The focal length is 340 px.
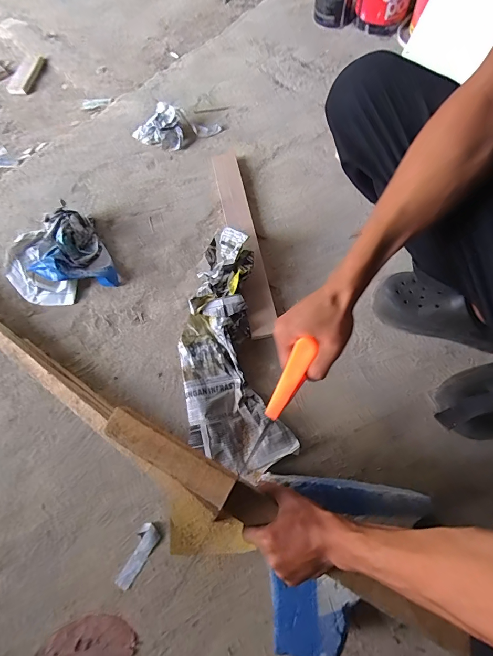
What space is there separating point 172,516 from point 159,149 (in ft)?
2.641

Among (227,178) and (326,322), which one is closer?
(326,322)

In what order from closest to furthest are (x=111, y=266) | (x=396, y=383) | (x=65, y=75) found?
(x=396, y=383) < (x=111, y=266) < (x=65, y=75)

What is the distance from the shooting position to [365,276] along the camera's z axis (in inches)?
13.82

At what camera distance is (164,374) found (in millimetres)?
649

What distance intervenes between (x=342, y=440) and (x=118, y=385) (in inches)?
16.39

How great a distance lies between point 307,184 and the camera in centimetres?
78.9

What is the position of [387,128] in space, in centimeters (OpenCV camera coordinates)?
(18.6, -26.3, 42.8)

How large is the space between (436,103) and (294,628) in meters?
0.699

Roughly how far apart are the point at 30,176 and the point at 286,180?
0.613 m

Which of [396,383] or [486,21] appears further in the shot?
[486,21]

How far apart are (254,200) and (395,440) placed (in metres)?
0.583

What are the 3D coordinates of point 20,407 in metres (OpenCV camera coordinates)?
(-0.407, 0.143, 0.645)

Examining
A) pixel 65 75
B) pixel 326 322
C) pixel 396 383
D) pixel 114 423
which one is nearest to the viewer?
pixel 326 322

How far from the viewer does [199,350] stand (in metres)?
0.622

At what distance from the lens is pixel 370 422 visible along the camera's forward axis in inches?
23.30

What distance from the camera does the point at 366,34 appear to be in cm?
97.4

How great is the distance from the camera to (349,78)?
42.6cm

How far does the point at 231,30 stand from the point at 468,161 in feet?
3.660

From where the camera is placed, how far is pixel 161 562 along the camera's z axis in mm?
544

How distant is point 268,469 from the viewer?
0.565 meters

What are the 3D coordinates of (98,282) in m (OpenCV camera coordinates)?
(-0.302, -0.094, 0.717)

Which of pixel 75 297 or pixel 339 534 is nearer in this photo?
pixel 339 534
